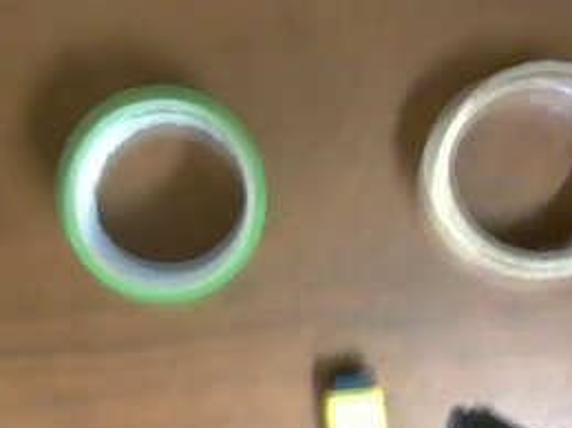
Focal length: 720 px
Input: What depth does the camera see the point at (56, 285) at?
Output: 35.6 cm.
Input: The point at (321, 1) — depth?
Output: 36.3 cm.
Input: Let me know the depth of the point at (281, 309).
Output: 36.8 cm.
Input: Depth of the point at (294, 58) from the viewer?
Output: 36.3 cm.
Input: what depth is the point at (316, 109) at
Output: 36.5 cm.
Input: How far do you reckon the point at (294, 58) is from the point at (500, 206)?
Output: 12.1 cm.
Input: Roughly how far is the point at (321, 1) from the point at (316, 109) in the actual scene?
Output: 5.4 cm.
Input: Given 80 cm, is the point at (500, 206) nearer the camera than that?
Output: Yes.
